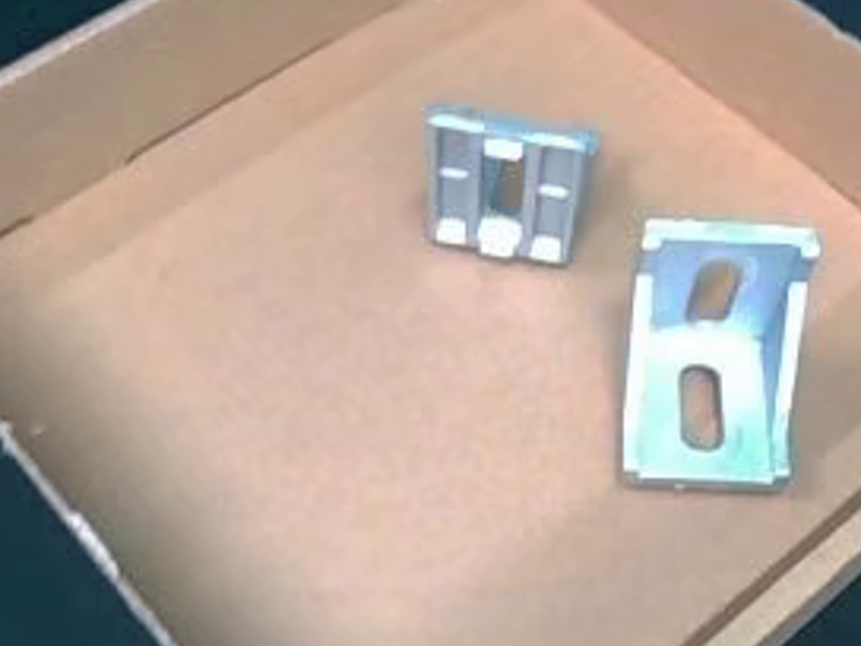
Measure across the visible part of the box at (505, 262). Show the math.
Actual size ≈ 20.5 cm
Edges: (112, 575), (819, 14)
Size in the image = √((819 - 112)² + (575 - 14)²) = 903 px
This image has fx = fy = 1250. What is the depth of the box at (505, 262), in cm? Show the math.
Depth = focal length × actual size / size in the image = 1250 × 20.5 / 903 = 28.4 cm
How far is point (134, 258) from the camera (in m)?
0.30
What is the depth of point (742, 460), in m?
0.26
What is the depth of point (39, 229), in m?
0.31
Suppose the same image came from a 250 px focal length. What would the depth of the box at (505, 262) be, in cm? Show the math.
Depth = focal length × actual size / size in the image = 250 × 20.5 / 903 = 5.7 cm
